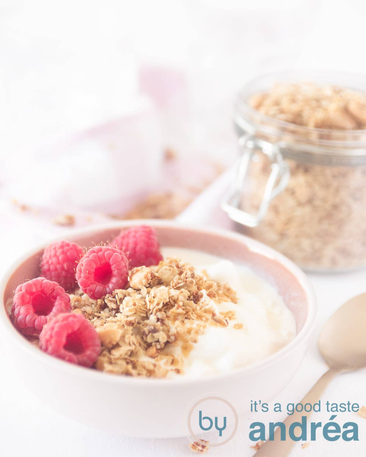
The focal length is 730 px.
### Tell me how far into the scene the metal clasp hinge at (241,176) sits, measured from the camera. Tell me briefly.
Looks like 0.364 meters.

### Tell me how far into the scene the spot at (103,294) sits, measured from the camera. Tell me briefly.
Looks like 0.272 meters.

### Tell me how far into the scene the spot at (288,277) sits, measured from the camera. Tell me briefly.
Looks like 0.293 meters.

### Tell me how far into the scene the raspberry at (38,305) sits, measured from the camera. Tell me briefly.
Looks like 0.263 meters.

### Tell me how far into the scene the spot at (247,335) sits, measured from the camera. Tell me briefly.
Looks like 0.259 meters.

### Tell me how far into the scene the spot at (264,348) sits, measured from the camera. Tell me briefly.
Looks like 0.256 meters.

